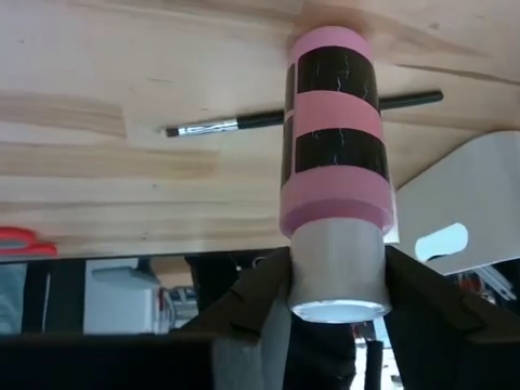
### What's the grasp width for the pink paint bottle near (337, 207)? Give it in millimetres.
approx. 32 millimetres

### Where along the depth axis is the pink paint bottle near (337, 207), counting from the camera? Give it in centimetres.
approx. 9.4 centimetres

